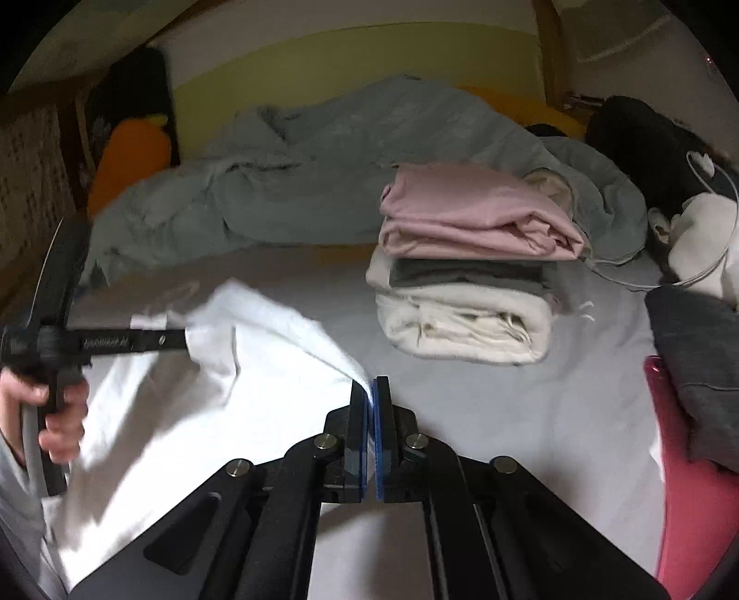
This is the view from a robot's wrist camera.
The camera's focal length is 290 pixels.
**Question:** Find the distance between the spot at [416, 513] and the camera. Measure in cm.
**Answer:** 14.8 cm

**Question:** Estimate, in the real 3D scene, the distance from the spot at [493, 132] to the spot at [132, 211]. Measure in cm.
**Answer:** 93.6 cm

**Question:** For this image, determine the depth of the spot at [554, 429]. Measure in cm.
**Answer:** 16.7 cm

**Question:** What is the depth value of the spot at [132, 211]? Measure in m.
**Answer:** 0.574 m

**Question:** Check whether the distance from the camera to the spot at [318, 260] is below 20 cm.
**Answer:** no

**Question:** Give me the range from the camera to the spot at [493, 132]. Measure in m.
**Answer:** 0.423 m

